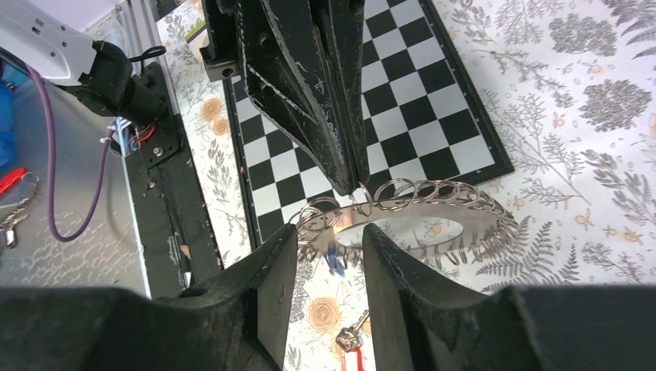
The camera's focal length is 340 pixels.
- left shift needed to align gripper with the chessboard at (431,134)? Answer yes or no.
- no
- Would a 500 mm advance of the TCP along its approach vector fall short of the chessboard? Answer yes or no.
- no
